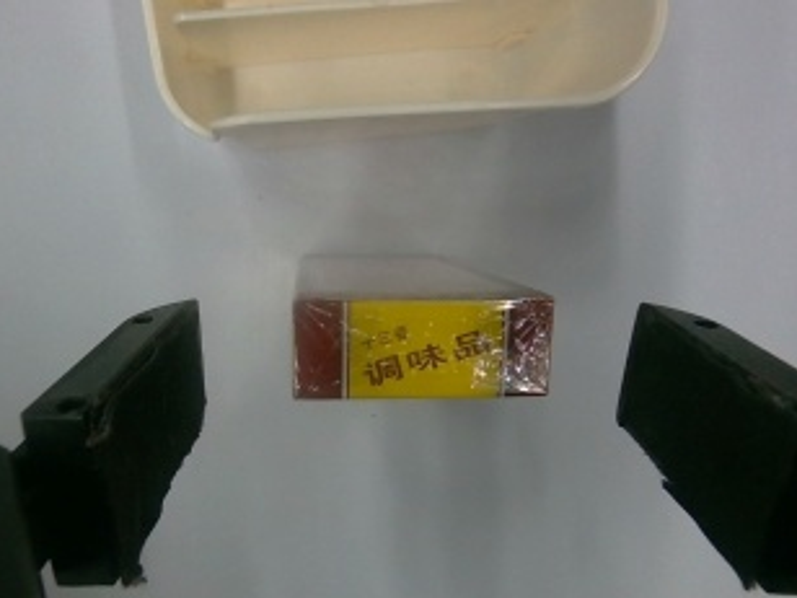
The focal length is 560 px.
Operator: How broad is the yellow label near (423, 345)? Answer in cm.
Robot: 2.1
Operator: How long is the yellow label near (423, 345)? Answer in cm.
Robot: 3.5
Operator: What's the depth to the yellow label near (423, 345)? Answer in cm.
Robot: 12.5
